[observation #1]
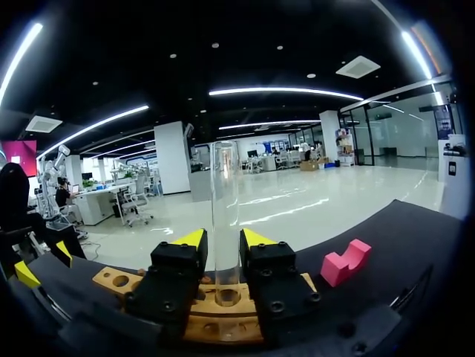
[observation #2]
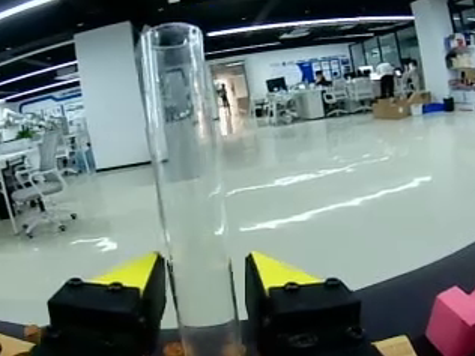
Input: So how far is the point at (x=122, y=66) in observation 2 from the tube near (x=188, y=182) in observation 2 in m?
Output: Around 5.0 meters.
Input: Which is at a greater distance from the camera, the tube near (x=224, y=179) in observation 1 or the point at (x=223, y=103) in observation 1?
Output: Farther: the point at (x=223, y=103) in observation 1
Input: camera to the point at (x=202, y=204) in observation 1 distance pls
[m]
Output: Somewhere near 3.5 meters.
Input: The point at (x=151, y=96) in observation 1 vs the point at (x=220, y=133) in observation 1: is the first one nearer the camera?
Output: Yep.
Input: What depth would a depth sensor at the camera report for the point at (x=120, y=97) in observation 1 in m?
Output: Roughly 2.6 meters from the viewpoint.
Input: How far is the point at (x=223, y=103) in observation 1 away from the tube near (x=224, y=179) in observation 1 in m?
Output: My estimate is 4.8 meters.
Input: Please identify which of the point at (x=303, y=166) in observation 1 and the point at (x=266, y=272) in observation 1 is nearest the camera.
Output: The point at (x=266, y=272) in observation 1, it seems.
